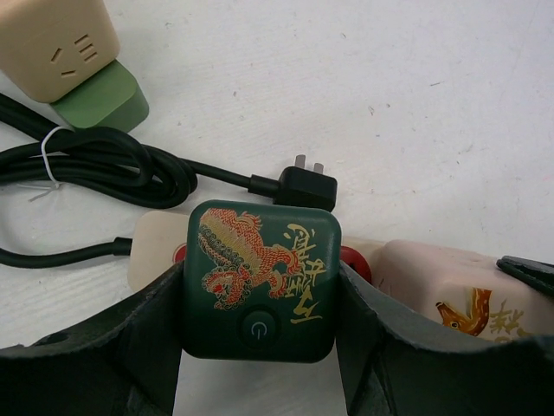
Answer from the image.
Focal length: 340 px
How wide should I open the fingers to get around the dark green cube (inches)?
2in

So how far away from us is the dark green cube in this picture (inches)?
5in

